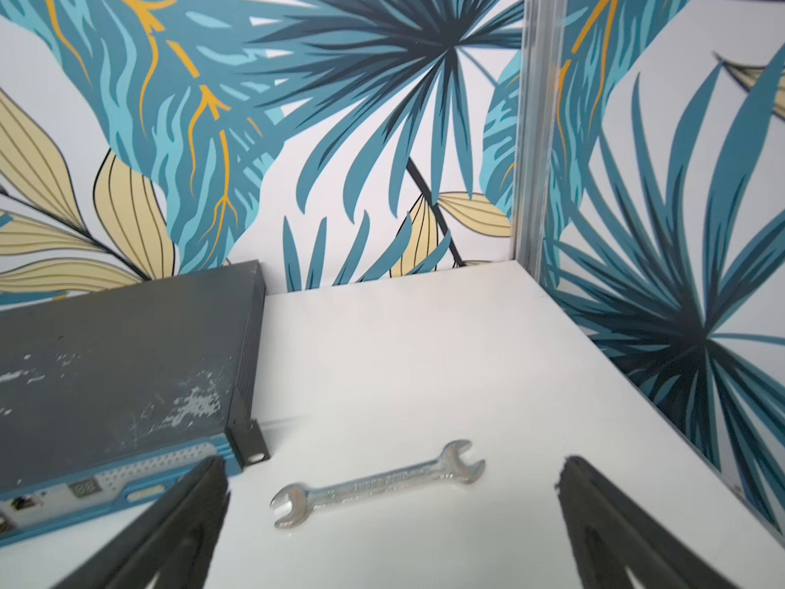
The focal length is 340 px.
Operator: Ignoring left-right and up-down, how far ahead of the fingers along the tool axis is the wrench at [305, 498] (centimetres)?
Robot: Looks like 8.7cm.
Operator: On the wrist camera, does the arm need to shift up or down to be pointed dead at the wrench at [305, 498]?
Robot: Nudge it down.
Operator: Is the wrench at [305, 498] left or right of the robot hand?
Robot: The answer is left.
